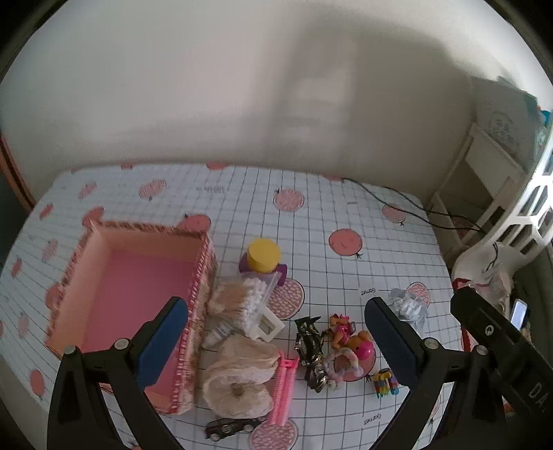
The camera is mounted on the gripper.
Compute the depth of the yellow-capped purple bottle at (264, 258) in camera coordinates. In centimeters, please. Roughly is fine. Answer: 27
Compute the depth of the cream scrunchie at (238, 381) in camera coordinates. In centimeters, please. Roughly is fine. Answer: 22
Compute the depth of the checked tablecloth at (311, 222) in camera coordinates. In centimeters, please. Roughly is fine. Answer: 40
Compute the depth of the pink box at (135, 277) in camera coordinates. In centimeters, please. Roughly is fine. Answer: 29
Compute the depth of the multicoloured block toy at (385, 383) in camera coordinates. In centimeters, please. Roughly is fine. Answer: 22
